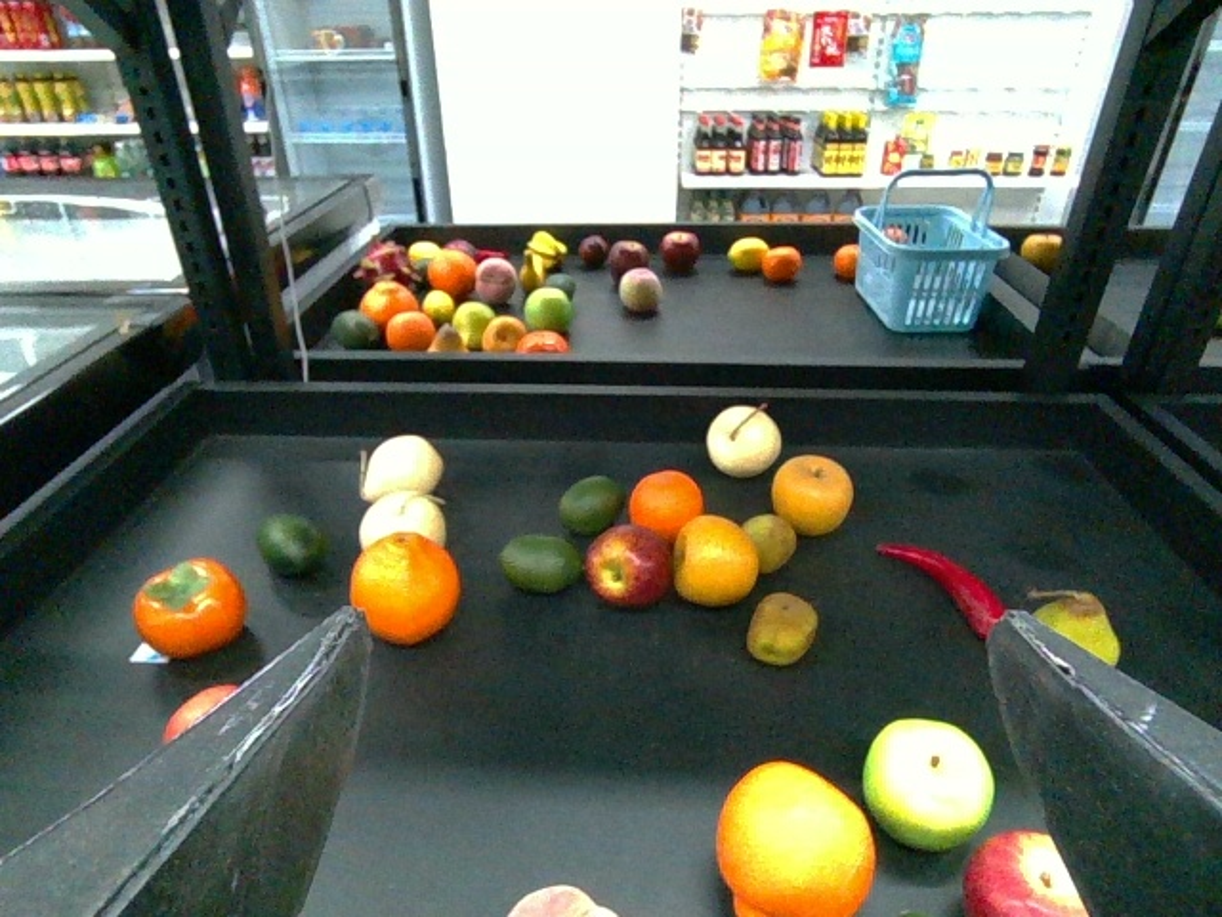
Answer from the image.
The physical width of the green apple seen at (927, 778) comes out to 8.5 centimetres.
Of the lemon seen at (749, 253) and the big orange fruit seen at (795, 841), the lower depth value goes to the big orange fruit.
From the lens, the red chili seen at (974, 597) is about 73.4 centimetres away.
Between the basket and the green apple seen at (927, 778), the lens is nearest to the green apple.
